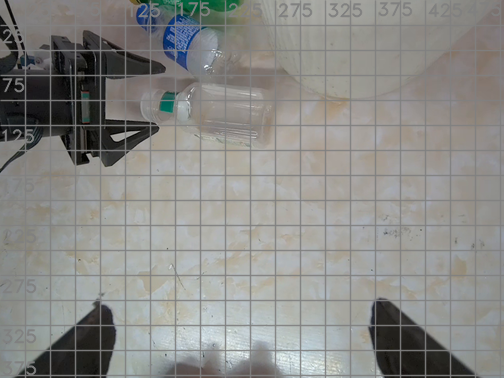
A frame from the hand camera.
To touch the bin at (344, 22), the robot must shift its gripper 7.1 centimeters right, 8.8 centimeters up and 13.4 centimeters forward.
